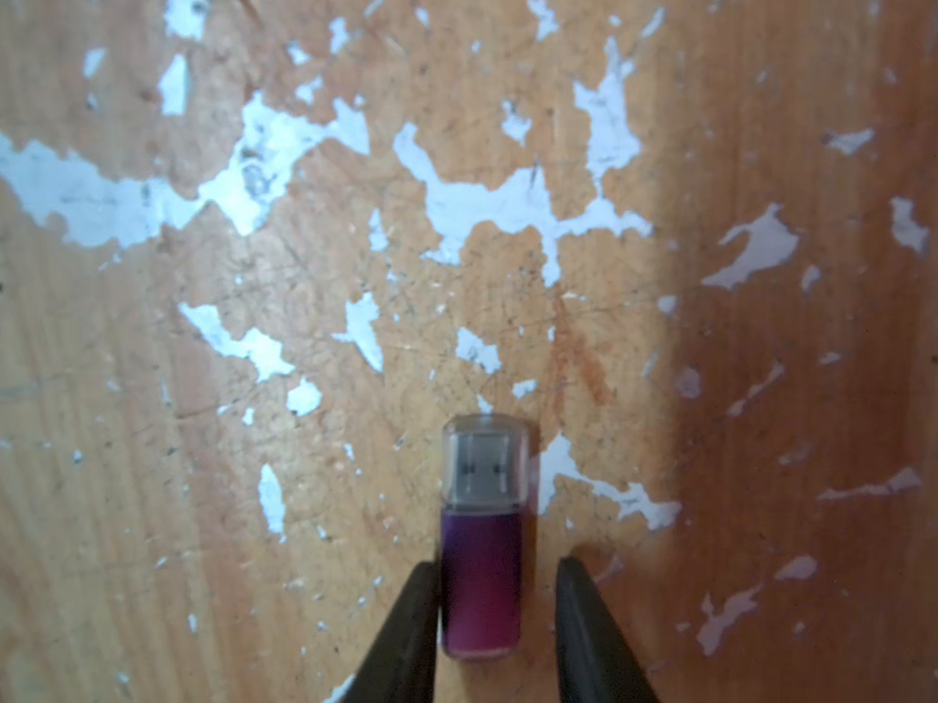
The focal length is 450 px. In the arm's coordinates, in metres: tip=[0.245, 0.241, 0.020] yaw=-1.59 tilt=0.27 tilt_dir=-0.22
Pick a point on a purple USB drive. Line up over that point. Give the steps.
Purple USB drive: at (481, 585)
Going straight down, the gripper lands at: (502, 587)
Gap right in the picture ≈ -0.005 m
Gap up in the picture ≈ 0.001 m
Picture right, in the arm's axes = (cos(yaw), sin(yaw)) = (cos(-1.59), sin(-1.59)) = (-0.019, -1.000)
Picture up, in the arm's axes = (-sin(yaw), cos(yaw)) = (1.000, -0.019)
Move = gap right * picture right + gap up * picture up = -0.005 * (-0.019, -1.000) + 0.001 * (1.000, -0.019) = (0.001, 0.005) m
Target = tip + move = (0.245, 0.241) + (0.001, 0.005) = (0.246, 0.246) m
Length of the move = sqrt(0.001^2 + 0.005^2) = 0.005 m
Lined up before moving (within 0.02 m)? 0.005 < 0.02, so yes
